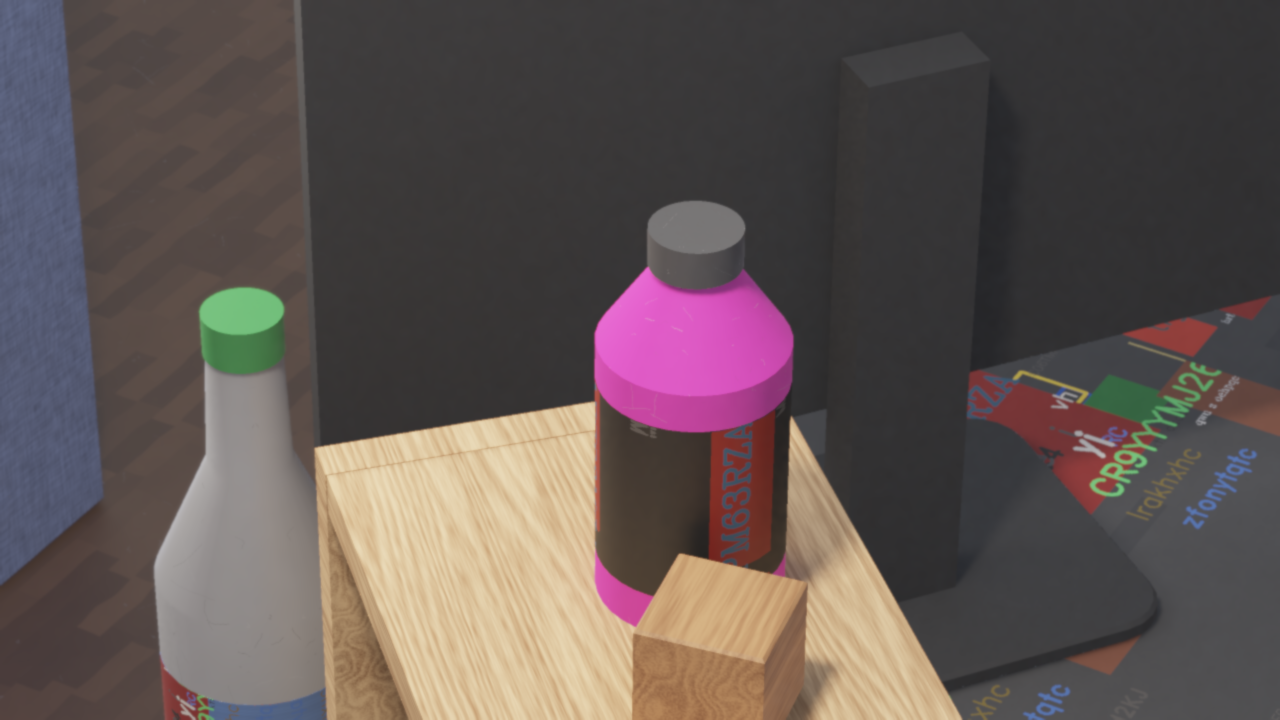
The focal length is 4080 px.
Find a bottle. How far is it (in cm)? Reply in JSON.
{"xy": [690, 413], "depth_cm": 125.7}
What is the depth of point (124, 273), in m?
3.557
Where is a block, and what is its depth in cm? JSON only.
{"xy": [720, 645], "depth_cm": 123.7}
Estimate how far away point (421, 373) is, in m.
1.653
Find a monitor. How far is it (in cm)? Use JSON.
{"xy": [862, 230], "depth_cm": 167.3}
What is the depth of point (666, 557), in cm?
129.0
